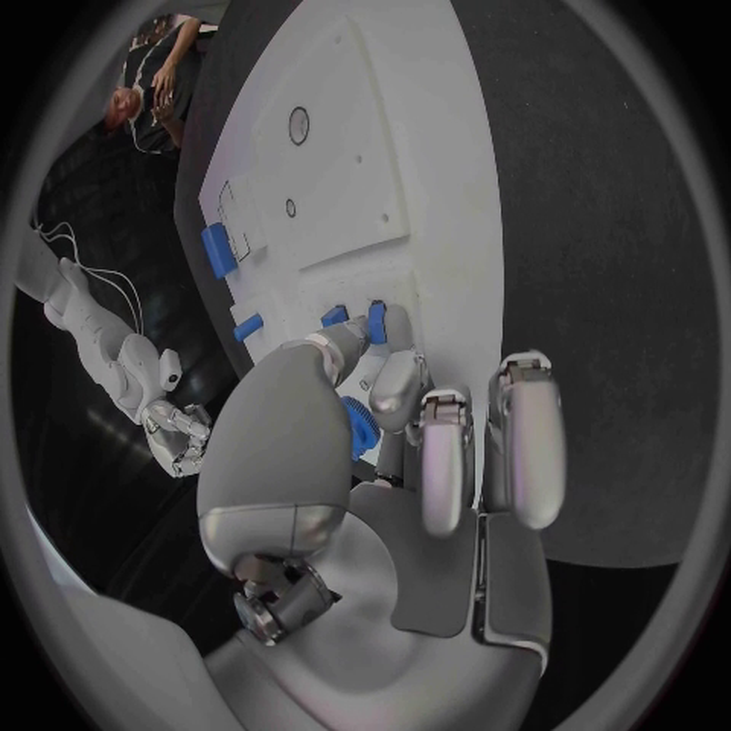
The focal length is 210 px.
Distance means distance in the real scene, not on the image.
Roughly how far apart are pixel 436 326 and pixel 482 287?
36mm

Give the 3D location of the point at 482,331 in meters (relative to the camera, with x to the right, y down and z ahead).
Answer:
(0.067, -0.017, 0.111)

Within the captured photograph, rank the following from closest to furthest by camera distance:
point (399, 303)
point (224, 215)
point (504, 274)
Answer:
point (504, 274), point (399, 303), point (224, 215)

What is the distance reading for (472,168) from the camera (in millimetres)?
74

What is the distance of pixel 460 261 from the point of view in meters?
0.100

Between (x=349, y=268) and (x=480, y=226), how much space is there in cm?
9.2

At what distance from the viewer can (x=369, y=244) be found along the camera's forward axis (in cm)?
11.7

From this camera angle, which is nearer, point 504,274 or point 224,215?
point 504,274

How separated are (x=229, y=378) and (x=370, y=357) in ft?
3.784

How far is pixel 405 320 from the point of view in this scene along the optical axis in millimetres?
126

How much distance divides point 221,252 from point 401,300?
0.789 feet

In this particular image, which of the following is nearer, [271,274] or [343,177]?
[343,177]

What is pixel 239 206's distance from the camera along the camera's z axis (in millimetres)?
156

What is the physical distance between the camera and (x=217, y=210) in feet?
0.675

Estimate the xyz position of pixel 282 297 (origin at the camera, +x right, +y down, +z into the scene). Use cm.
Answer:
(-9.6, -6.2, 21.4)

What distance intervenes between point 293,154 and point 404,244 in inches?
3.89

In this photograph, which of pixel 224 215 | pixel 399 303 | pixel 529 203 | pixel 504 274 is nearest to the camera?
pixel 529 203

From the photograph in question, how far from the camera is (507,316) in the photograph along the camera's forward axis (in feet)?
0.325

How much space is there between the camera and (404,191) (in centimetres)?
9.8

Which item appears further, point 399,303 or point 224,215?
point 224,215

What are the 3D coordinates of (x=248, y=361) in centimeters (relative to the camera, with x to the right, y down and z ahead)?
(-27.0, -1.1, 42.1)

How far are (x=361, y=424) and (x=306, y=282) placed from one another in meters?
0.126

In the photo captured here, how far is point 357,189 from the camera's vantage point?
0.341 ft
